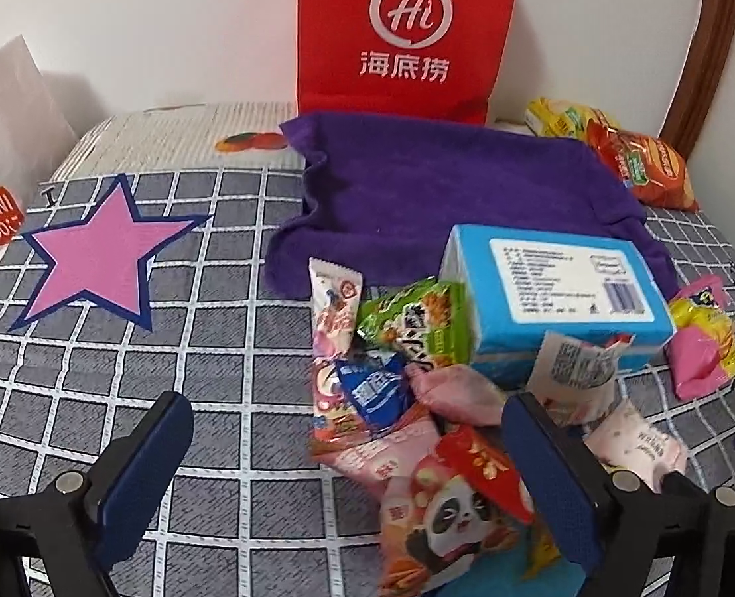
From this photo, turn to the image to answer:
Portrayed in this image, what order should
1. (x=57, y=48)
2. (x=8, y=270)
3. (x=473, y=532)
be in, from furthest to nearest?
(x=57, y=48) > (x=8, y=270) > (x=473, y=532)

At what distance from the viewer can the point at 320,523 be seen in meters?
0.181

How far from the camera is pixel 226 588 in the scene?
14.9 cm

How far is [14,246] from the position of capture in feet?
0.891

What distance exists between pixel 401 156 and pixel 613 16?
18.09 inches

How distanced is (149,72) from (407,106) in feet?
1.152

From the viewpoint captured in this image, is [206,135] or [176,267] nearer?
[176,267]

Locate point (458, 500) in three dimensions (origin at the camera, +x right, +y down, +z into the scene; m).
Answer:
(0.036, 0.079, 0.144)

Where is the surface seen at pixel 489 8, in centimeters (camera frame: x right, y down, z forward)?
(13.3, -30.1, 33.5)

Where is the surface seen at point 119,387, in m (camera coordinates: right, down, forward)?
(-0.151, 0.056, 0.213)

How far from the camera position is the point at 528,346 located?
21.6cm

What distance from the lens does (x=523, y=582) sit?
0.162 meters

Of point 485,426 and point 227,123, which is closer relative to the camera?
point 485,426

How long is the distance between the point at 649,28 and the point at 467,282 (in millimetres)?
645

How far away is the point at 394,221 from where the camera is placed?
339 mm

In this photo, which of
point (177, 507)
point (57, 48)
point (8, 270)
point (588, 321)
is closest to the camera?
point (177, 507)

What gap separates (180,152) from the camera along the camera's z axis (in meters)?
0.394

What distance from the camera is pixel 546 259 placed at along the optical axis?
0.244 meters

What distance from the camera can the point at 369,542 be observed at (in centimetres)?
17.5

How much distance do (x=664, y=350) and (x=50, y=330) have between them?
0.486m

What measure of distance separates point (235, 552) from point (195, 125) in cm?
46.3

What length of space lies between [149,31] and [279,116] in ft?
0.726

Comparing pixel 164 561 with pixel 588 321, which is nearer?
pixel 164 561
